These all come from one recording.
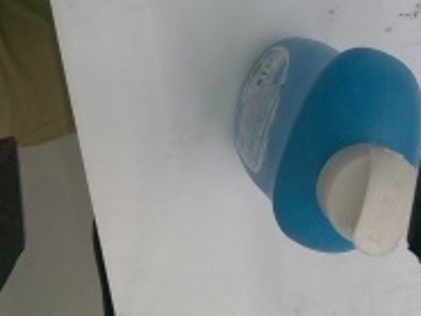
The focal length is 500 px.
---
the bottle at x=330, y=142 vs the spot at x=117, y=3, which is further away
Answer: The spot at x=117, y=3.
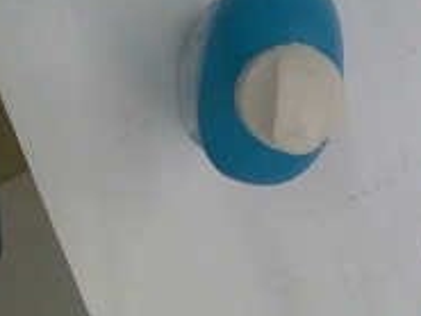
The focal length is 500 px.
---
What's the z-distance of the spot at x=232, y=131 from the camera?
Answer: Roughly 17.4 centimetres.
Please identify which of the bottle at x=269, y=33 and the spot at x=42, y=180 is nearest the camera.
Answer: The bottle at x=269, y=33.
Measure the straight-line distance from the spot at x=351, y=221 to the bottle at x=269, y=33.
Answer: Roughly 23.5 centimetres.
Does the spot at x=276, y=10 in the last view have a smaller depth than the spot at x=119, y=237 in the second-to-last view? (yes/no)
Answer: Yes.
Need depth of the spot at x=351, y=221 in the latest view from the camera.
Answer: Roughly 36.9 centimetres.
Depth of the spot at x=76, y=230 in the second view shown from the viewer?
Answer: Roughly 34.7 centimetres.
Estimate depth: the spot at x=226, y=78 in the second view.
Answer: Roughly 17.0 centimetres.
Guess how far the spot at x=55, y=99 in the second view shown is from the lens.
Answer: Roughly 32.9 centimetres.
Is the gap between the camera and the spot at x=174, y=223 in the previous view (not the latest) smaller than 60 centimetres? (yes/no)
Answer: Yes.
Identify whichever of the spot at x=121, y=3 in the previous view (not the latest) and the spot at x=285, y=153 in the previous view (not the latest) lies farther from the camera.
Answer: The spot at x=121, y=3 in the previous view (not the latest).
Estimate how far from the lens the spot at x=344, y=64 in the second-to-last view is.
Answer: Roughly 19.8 centimetres.
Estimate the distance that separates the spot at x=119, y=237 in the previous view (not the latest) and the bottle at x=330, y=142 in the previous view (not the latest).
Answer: Roughly 22.9 centimetres.
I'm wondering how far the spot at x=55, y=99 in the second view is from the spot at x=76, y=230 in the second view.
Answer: Roughly 9.4 centimetres.
